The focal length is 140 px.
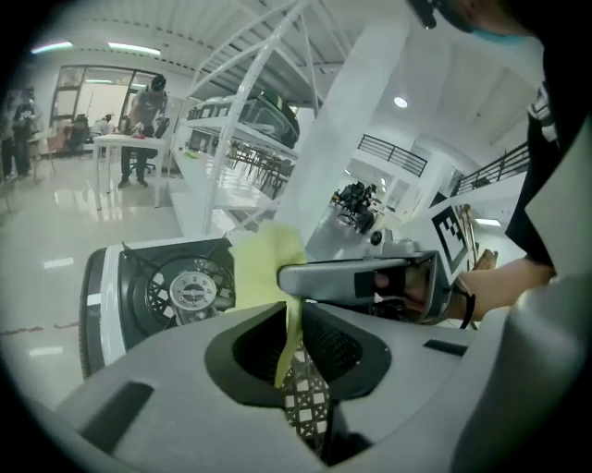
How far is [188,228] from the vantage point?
1.070m

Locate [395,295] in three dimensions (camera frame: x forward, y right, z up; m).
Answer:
(0.092, 0.080, -0.050)

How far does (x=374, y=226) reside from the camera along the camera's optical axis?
3119mm

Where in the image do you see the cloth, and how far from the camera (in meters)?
(264,268), 0.114 meters

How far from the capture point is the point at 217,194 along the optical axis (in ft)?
2.642

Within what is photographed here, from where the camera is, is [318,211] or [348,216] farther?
[348,216]

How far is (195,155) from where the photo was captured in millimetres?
1489

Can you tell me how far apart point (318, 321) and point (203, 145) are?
263.9cm

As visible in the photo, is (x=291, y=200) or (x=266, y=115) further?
(x=291, y=200)

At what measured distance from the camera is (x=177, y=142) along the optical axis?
1.441 m

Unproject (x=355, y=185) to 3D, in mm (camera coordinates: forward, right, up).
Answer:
(3587, 1681, 1342)

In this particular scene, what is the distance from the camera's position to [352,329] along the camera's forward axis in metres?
0.060

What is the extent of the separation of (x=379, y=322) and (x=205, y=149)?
267.4 cm

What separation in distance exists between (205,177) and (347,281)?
130.4 cm

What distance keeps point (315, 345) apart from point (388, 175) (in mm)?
6129

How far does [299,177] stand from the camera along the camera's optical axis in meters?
0.817

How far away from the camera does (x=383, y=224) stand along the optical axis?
9.030ft
